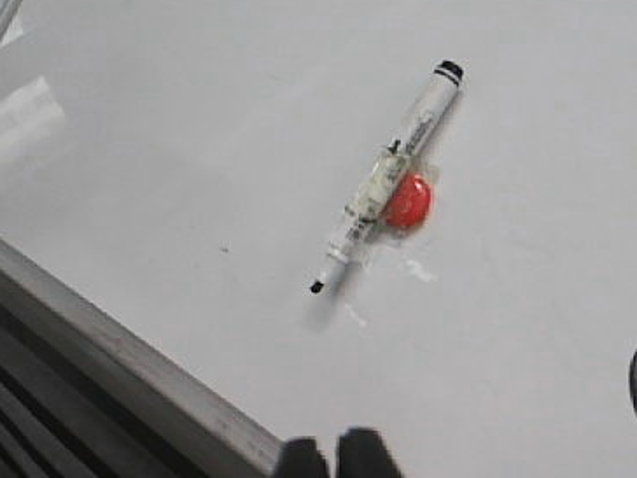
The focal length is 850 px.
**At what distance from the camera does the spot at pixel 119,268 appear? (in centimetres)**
Roughly 54.9 centimetres.

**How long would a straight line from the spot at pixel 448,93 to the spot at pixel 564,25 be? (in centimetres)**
Roughly 6.5 centimetres.

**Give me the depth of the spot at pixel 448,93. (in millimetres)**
Roughly 446 millimetres.

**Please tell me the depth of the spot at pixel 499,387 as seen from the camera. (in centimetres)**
Roughly 39.0 centimetres.

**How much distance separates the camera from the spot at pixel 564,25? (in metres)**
Roughly 0.424 metres.

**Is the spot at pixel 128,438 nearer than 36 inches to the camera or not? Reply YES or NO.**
YES.

